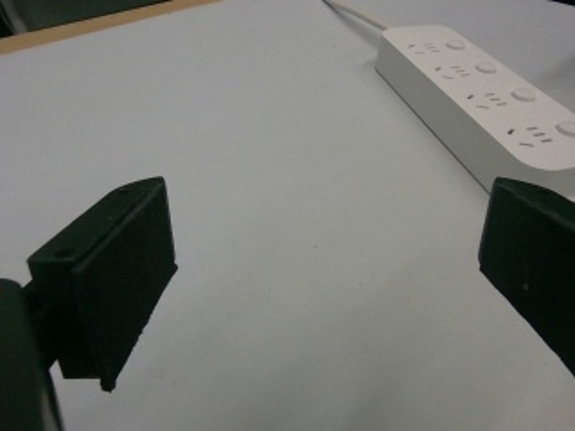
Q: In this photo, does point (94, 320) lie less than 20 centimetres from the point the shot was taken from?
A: Yes
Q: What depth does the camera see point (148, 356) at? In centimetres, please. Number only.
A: 16.0
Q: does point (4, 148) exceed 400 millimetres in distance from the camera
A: No
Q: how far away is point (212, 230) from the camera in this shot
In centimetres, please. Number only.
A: 21.1
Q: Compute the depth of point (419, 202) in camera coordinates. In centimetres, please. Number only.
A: 22.6
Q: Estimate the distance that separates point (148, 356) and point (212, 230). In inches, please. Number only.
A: 2.9
